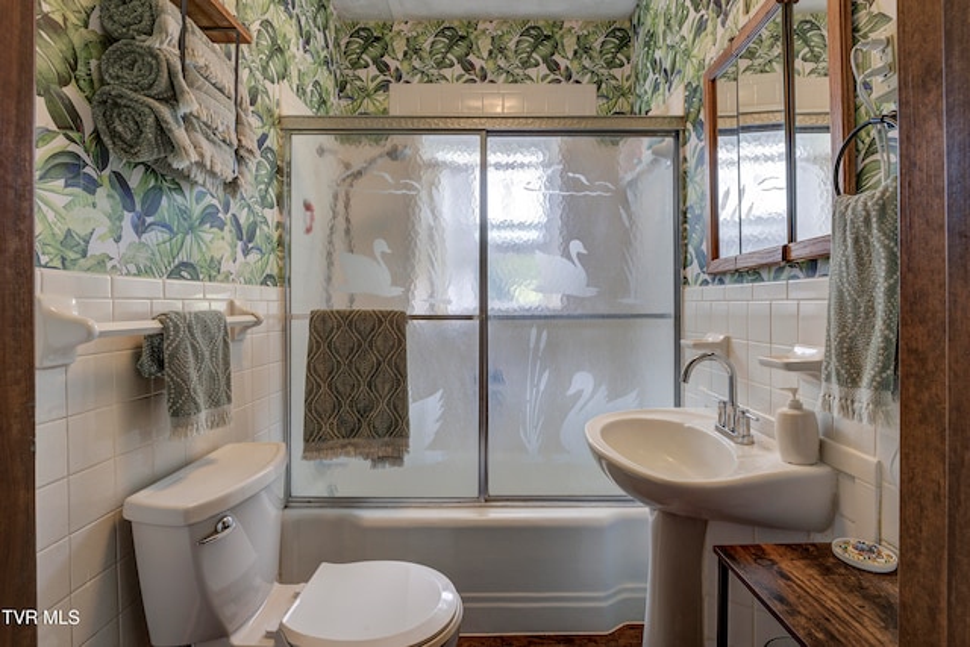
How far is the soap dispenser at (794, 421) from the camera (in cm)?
96.9
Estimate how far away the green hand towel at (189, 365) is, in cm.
98.9
